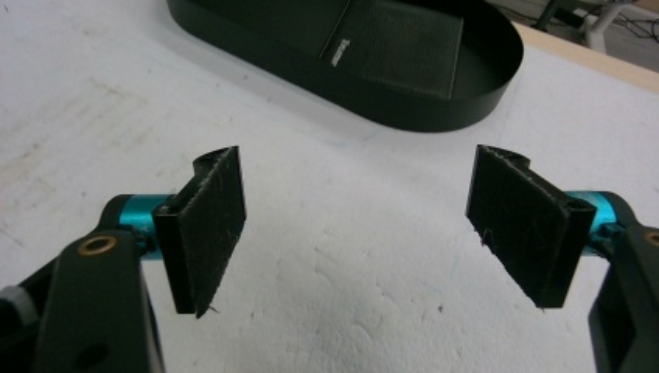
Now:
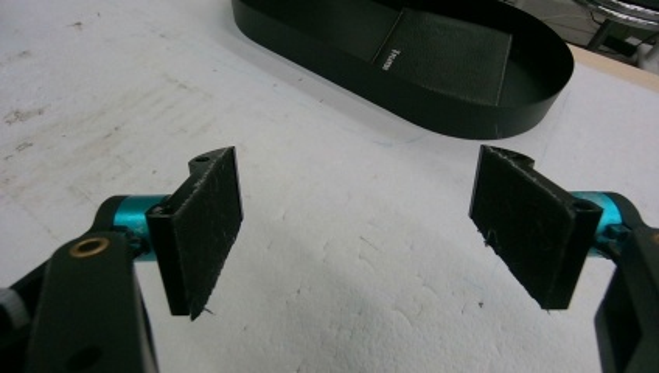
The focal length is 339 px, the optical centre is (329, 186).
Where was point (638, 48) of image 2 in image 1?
[585, 20]
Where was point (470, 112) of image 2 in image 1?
[422, 106]
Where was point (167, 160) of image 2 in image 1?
[98, 180]
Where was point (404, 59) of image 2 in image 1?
[354, 50]
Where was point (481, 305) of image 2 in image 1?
[440, 309]
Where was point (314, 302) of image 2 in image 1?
[269, 325]
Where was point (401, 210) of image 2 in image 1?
[357, 215]
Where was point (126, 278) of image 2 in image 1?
on the gripper
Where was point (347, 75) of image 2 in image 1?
[294, 71]
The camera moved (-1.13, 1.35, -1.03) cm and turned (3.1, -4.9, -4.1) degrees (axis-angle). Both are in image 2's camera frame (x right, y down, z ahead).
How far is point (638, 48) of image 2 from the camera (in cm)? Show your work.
Same point in image 1: (585, 20)
Lens distortion: small
Corrected for the turn = (585, 20) rotated by (-3.1, 4.9, 4.1) degrees = (638, 51)
Disparity in y = 51 - 48 = 3 px, too small to triangulate
Estimated depth: about 147.3 cm
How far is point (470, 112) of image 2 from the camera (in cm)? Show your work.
Same point in image 1: (422, 106)
Lens distortion: small
Corrected for the turn = (422, 106) rotated by (-3.1, 4.9, 4.1) degrees = (458, 131)
Disparity in y = 131 - 112 = 19 px
Pixels from centre = 131 - 186 = -55 px
Depth = (focal length * move down - pixels from centre * move ahead) / disparity = (339 * 1.35 - (-55) * (-1.03)) / 19 = (457.65 - 56.65) / 19 = 401 / 19 = 21.1 cm
